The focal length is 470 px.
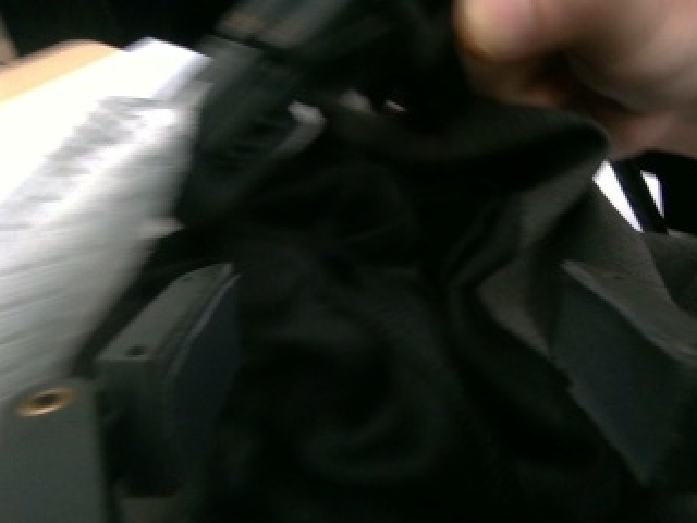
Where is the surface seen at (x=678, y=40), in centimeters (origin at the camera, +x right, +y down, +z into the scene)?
(9.0, -6.1, 12.8)

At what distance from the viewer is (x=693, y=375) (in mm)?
66

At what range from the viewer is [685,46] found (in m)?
0.129

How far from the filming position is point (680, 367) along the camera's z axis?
0.220ft

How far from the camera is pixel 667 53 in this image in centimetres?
13.0

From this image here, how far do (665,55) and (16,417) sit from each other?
16.8 centimetres

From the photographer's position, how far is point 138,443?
69 millimetres

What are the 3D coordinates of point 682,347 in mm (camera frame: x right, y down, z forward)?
(49, 13, 68)

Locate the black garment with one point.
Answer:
(358, 434)

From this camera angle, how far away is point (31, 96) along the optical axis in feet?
1.351

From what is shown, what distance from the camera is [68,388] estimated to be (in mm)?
68

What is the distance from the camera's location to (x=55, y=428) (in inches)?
2.41
